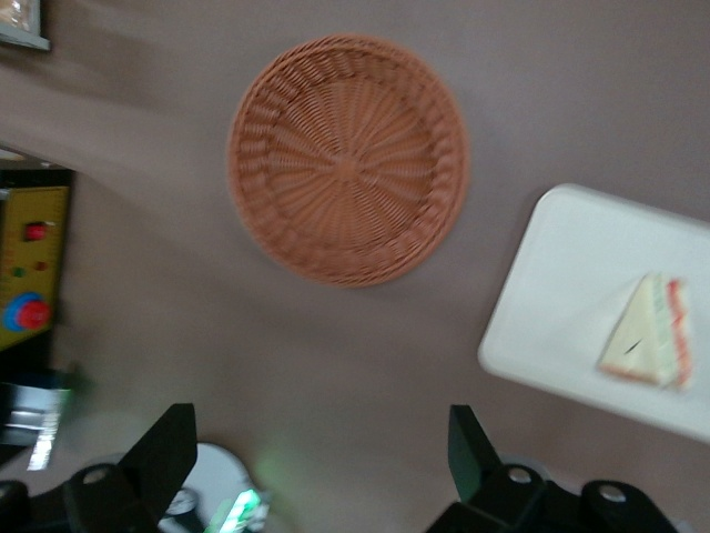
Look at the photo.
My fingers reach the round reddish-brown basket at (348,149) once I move 0.3 cm to the right, 14.3 cm up and 41.9 cm forward.
